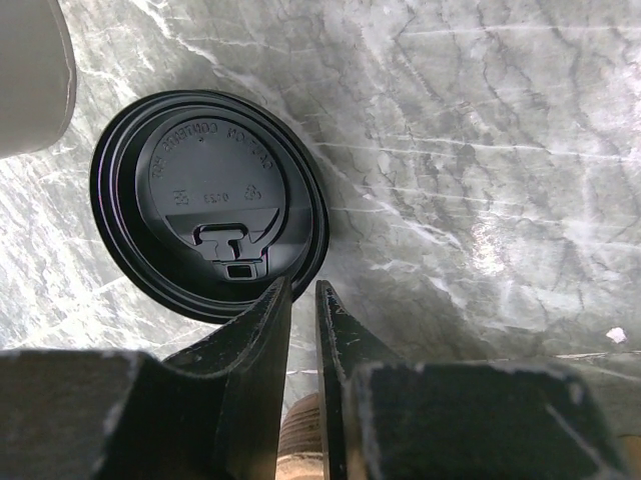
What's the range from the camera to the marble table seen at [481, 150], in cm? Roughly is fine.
13 cm.
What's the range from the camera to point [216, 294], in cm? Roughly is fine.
18 cm.
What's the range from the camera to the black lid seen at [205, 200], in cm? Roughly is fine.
16 cm.
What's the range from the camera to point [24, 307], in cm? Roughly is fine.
27 cm.
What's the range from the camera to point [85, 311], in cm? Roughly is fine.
25 cm.
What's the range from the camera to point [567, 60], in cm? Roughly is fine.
11 cm.
